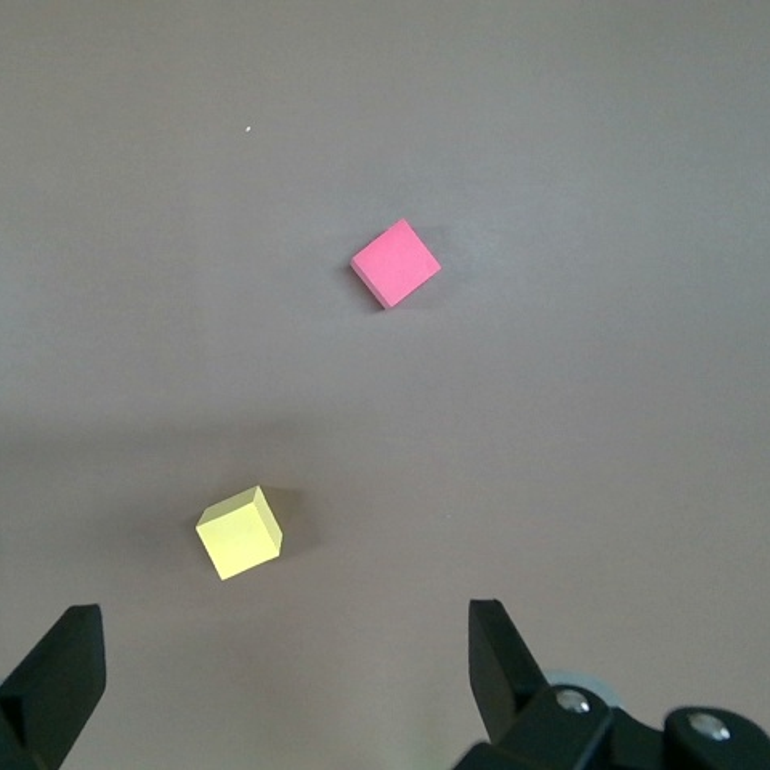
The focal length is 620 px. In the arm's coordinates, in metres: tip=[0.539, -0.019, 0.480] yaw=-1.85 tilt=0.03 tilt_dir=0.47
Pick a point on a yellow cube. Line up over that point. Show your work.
Yellow cube: at (239, 533)
Going straight down, the gripper lands at: (323, 402)
Offset right in the picture ≈ -0.081 m
Offset up in the picture ≈ -0.119 m
Picture right, in the arm's axes = (cos(yaw), sin(yaw)) = (cos(-1.85), sin(-1.85)) = (-0.276, -0.961)
Picture up, in the arm's axes = (-sin(yaw), cos(yaw)) = (0.961, -0.276)
Move = offset right × picture right + offset up × picture up = -0.081 × (-0.276, -0.961) + (-0.119) × (0.961, -0.276) = (-0.092, 0.111) m
Target = tip + move = (0.539, -0.019) + (-0.092, 0.111) = (0.447, 0.092) m
Distance to move = √((-0.092)² + 0.111²) = 0.144 m
Lined up to begin with (within 0.02 m)? 0.144 ≥ 0.02, so no
